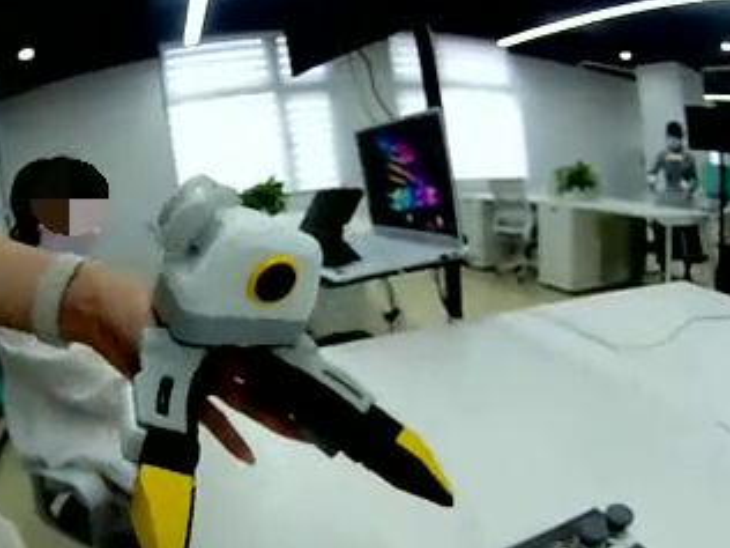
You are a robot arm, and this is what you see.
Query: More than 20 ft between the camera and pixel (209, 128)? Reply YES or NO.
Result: NO
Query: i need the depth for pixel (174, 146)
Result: about 13.5 ft
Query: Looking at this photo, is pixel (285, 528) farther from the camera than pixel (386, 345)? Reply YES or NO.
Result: NO
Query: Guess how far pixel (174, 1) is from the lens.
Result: about 11.4 ft
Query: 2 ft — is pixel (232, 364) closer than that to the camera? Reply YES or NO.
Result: YES
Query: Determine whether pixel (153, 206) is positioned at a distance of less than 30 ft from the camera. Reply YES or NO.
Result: YES
